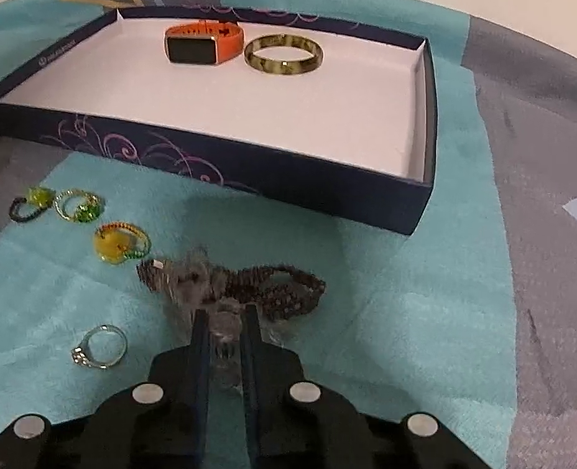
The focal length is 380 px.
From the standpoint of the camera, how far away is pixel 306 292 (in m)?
0.142

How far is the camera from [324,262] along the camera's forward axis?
162mm

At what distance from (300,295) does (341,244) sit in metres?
0.039

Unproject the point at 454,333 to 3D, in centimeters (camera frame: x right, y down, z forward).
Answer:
(6.9, 4.0, 14.2)

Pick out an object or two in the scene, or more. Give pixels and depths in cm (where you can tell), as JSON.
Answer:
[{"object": "bangle", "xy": [283, 55]}, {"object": "watch", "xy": [202, 43], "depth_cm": 25.7}, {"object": "box", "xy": [201, 169], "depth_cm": 18.3}, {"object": "silver ring", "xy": [101, 346]}, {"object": "dark beaded bracelet", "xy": [270, 285]}, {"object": "cloth", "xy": [436, 294], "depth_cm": 15.4}]

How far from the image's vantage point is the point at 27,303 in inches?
5.40

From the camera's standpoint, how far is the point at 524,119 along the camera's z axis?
0.247 metres

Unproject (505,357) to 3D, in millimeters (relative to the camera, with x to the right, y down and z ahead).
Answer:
(93, 50, 135)

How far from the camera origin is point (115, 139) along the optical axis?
0.605 ft

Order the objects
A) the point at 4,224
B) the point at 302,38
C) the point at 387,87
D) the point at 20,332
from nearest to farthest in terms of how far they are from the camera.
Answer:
1. the point at 20,332
2. the point at 4,224
3. the point at 387,87
4. the point at 302,38

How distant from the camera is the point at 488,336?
0.141m

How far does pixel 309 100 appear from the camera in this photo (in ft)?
0.794

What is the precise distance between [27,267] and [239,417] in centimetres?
12.1

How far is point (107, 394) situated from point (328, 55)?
28.6cm

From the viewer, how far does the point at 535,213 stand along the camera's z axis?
0.189 m

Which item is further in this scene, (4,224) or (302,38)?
(302,38)

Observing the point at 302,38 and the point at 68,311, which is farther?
the point at 302,38

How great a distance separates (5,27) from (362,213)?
620 mm
